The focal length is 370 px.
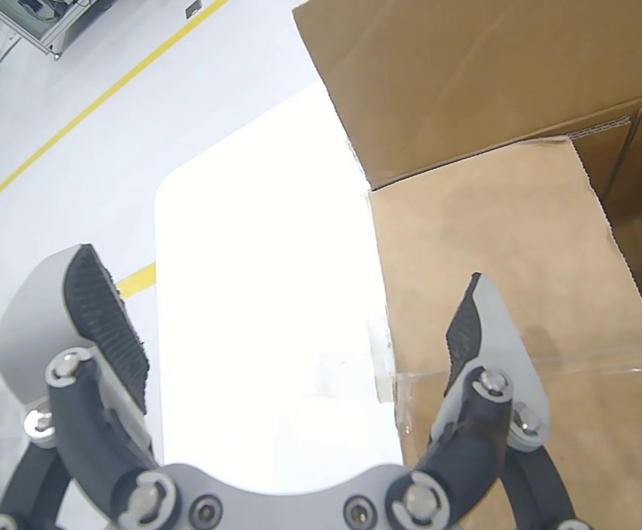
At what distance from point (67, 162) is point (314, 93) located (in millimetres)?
2239

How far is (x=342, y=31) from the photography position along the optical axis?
18.7 cm

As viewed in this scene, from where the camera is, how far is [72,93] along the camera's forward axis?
2.351 m

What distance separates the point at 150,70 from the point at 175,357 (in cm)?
207.8

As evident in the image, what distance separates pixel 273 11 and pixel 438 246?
184.9cm

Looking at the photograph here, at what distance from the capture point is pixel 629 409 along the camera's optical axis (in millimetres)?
163

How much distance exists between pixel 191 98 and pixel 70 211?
3.127 ft

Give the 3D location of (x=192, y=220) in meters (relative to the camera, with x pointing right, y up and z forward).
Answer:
(-0.204, 0.071, 0.560)

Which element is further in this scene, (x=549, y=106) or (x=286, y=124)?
(x=286, y=124)

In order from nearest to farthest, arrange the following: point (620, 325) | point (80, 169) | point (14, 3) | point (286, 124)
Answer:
point (620, 325)
point (286, 124)
point (80, 169)
point (14, 3)

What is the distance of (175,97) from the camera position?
1764mm

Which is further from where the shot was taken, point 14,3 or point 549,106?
point 14,3

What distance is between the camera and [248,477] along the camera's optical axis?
402mm

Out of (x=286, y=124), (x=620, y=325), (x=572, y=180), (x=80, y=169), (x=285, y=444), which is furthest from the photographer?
(x=80, y=169)

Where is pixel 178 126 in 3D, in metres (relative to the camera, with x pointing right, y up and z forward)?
(-0.688, 0.673, 1.683)

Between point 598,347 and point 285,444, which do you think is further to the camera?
point 285,444

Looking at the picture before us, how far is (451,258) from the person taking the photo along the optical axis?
221mm

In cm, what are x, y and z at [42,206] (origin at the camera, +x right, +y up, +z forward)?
(-172.6, 36.3, 205.8)

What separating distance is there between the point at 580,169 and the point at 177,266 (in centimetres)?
50.2

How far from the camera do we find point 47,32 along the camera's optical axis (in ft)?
8.332

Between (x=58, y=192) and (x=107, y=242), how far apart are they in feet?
2.443

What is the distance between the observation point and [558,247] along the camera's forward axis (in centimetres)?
19.8

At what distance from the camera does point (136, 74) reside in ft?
6.629
